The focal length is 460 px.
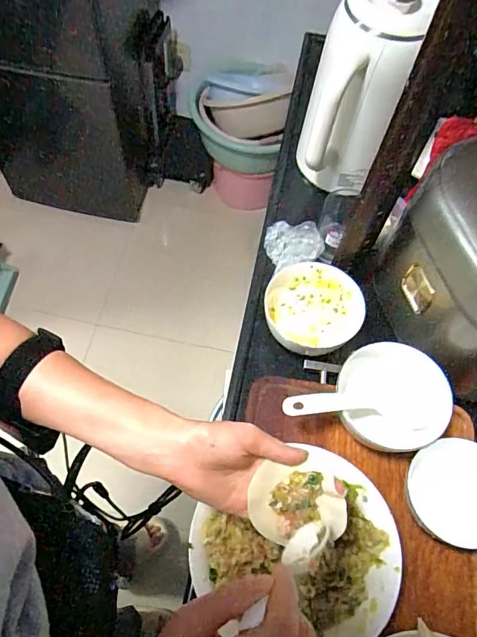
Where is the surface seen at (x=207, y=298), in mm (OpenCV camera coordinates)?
(-159, -86, 2318)

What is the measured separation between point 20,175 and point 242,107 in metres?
0.90

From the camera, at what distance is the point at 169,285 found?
229.6 centimetres

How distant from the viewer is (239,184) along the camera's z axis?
188.6cm

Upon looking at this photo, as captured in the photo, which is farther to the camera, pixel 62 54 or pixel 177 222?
pixel 177 222

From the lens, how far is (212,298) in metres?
2.31

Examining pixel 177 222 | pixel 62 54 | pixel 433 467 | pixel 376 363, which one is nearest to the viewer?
pixel 433 467

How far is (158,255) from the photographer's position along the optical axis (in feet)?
7.24

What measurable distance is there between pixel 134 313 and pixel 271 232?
1.78 metres

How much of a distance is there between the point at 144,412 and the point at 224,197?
5.590ft

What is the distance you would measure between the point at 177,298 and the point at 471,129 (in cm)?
181.9

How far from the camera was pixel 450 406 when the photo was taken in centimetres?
51.5

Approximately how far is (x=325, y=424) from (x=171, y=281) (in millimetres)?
1809

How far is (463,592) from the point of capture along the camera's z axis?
46.8 centimetres

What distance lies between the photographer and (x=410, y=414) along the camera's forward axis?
527mm

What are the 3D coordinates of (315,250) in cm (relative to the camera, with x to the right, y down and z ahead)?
(10.6, -8.9, 65.6)

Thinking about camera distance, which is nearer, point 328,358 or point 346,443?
point 346,443

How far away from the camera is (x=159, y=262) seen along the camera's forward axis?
7.298ft

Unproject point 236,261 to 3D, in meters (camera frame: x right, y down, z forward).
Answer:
(-0.011, -0.252, 2.190)

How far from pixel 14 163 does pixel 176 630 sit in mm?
1924

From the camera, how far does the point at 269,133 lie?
64.88 inches

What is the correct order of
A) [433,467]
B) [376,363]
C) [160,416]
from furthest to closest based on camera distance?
1. [376,363]
2. [433,467]
3. [160,416]

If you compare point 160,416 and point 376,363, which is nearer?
point 160,416
